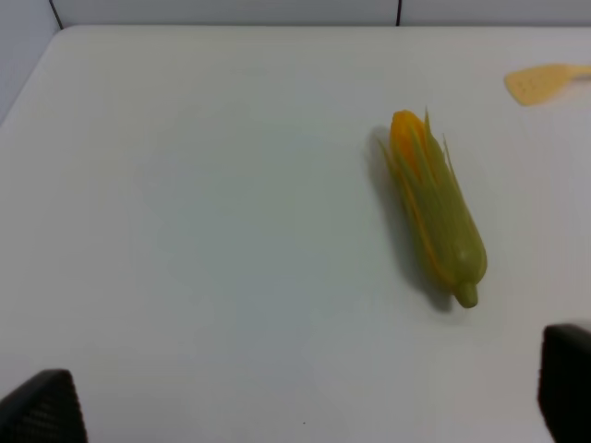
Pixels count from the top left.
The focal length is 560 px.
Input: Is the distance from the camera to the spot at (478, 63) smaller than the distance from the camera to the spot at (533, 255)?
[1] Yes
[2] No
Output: 2
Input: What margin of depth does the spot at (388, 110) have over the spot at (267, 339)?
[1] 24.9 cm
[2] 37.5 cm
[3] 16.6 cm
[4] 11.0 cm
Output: 3
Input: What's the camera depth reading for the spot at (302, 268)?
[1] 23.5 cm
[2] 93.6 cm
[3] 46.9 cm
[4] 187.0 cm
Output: 3
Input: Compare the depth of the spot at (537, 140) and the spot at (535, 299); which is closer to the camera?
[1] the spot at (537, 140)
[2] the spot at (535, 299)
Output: 2
